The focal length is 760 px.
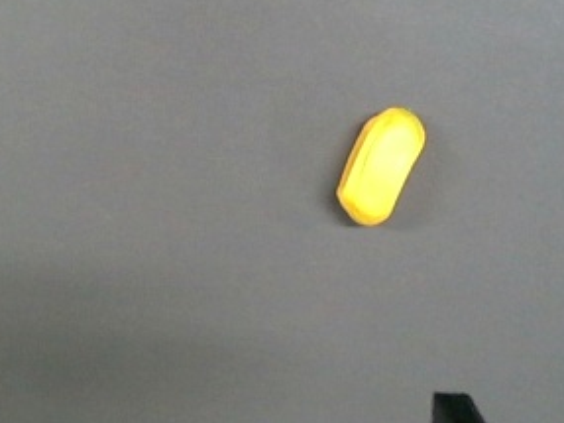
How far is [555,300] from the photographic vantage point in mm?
566

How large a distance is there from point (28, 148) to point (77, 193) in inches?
1.89

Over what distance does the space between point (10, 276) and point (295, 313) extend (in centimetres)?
21.1

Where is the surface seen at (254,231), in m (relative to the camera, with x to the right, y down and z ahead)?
(-0.021, 0.013, 0.552)

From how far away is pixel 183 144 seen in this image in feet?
1.770

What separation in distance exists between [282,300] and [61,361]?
170mm

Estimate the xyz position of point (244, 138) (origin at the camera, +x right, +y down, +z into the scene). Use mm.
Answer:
(-27, -53, 540)

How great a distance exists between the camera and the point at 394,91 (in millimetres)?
536

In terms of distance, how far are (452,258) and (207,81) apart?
21.8 cm

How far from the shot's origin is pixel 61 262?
0.553 metres

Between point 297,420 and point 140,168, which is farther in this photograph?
point 297,420

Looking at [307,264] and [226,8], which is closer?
[226,8]

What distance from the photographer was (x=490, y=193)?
55.1 cm

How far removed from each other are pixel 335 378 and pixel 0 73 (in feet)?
1.081

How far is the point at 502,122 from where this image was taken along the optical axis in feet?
1.778

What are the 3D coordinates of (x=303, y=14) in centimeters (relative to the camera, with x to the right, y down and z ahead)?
(1.5, -13.9, 52.5)

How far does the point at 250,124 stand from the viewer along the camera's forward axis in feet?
1.765

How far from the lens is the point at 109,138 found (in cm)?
53.7

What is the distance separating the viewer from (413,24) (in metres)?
0.528

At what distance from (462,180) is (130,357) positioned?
0.275m

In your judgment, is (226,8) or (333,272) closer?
(226,8)
